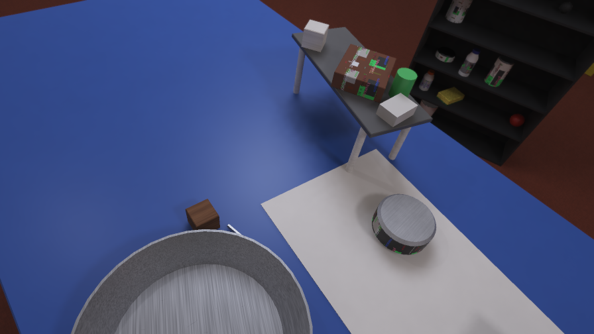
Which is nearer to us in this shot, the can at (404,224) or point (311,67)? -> can at (404,224)
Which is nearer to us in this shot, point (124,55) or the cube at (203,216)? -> cube at (203,216)
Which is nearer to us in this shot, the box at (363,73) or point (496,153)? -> box at (363,73)
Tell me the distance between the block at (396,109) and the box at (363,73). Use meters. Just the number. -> 0.079
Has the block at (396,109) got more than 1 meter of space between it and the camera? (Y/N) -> N
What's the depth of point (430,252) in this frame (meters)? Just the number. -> 0.500
